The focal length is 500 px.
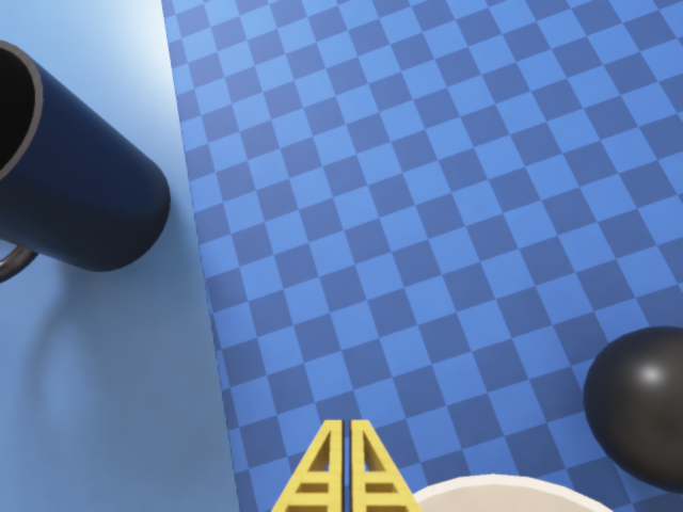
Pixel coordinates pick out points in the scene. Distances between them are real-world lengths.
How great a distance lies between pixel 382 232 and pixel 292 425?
9.9 cm

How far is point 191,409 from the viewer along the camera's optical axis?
23.1 centimetres

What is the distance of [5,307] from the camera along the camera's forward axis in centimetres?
26.2

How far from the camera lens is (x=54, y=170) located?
184 mm

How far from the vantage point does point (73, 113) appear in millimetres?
192

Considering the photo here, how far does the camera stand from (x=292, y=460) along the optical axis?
21.9cm

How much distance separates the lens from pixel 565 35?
25.2 centimetres

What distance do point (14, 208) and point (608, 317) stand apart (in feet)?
0.793

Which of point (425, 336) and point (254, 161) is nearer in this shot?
point (425, 336)

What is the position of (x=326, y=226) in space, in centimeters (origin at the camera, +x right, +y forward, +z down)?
(-0.8, 24.6, -1.5)

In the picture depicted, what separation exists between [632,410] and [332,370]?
11.9cm

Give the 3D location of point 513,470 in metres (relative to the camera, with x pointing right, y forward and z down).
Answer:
(0.071, 0.204, 0.088)

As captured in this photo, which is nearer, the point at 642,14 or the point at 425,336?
the point at 425,336

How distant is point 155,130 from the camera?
0.907ft

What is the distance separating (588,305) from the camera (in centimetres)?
21.6

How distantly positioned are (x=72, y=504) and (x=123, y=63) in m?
0.237

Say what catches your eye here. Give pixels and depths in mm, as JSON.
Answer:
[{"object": "mug", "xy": [69, 177], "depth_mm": 192}, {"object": "ball", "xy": [640, 404], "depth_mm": 158}]

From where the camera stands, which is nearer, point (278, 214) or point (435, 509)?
point (435, 509)
